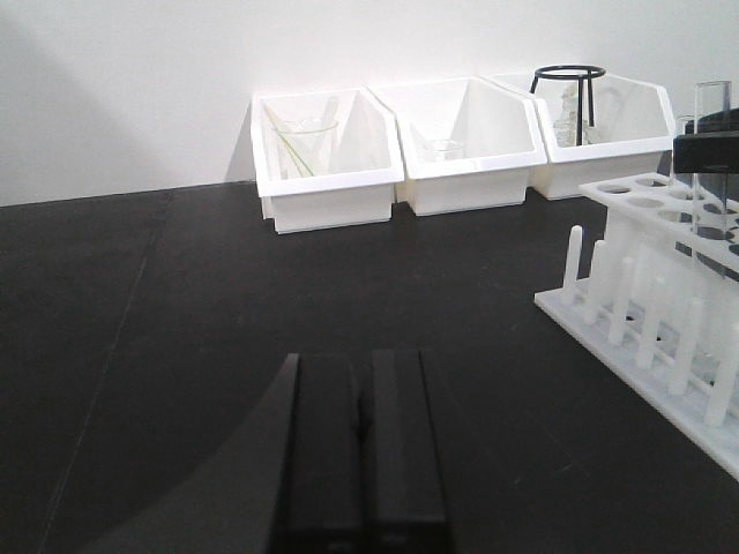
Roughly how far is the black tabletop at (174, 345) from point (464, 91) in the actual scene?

55.8 cm

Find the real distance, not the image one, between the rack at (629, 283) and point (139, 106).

64.2 cm

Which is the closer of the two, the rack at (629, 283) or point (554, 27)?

the rack at (629, 283)

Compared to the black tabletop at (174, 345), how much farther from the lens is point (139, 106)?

30.7 cm

